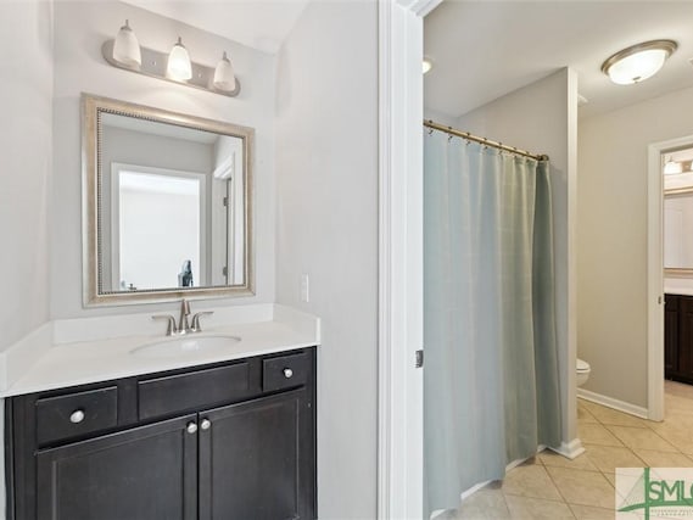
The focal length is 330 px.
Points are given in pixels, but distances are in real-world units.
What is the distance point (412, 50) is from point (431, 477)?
5.71 ft

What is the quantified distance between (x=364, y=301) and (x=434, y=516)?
4.08 ft

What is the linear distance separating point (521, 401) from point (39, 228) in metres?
2.50

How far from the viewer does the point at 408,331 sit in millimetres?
1047

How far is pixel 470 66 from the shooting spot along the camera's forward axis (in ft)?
6.97

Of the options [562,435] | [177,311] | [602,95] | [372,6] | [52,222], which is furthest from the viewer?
[602,95]

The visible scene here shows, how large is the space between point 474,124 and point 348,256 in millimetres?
2213

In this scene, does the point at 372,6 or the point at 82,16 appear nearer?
the point at 372,6

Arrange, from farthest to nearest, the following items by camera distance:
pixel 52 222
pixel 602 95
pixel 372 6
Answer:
pixel 602 95 → pixel 52 222 → pixel 372 6

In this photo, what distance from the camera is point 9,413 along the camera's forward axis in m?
0.96

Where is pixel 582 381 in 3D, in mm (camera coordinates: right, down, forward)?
(1811, 932, 2496)

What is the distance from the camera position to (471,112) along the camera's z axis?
2.80 m

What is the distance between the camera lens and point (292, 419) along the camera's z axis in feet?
4.62

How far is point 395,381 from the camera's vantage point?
104cm

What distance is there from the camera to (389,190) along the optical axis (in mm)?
1040

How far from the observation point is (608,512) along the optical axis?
5.13ft

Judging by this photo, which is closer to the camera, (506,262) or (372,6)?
(372,6)

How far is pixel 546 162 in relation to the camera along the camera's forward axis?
214cm

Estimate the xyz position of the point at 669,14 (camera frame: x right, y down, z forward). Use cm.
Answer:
(166, -126, 167)

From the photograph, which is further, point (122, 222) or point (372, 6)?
point (122, 222)

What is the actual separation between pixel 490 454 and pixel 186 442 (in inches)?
58.9

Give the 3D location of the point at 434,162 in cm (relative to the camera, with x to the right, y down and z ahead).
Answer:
(41, -46, 154)

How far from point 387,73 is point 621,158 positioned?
2.68 m
